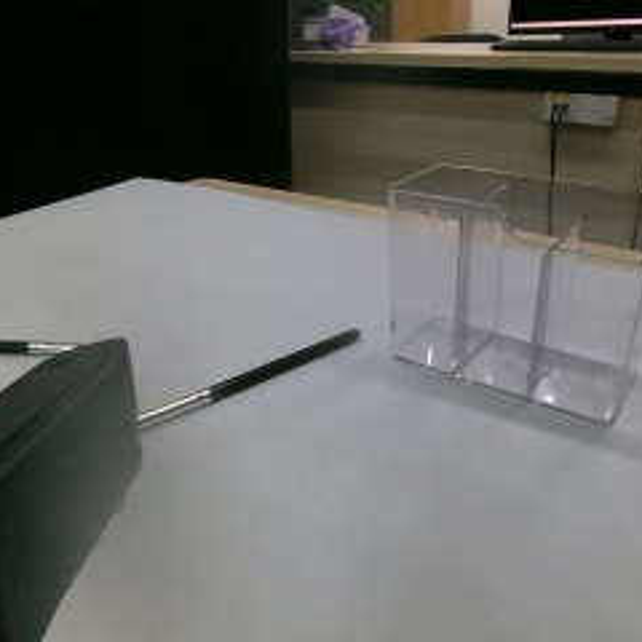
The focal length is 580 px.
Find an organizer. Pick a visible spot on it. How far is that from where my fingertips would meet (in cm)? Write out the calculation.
Where the fingertips would meet: at (411, 353), depth ≈ 11.2 cm
Organizer: at (528, 284), depth ≈ 27.2 cm
Ahead = object depth - fingertip depth = 27.2 - 11.2 = 16.0 cm
Right of the fingertips ≈ 6.7 cm
Down from the fingertips ≈ -2.3 cm
Total distance = √(ahead² + right² + down²) = √(16.0² + 6.7² + (-2.3)²) = 17.5 cm
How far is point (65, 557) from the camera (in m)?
0.070
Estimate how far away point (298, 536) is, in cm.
22.6
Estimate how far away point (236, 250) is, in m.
0.495
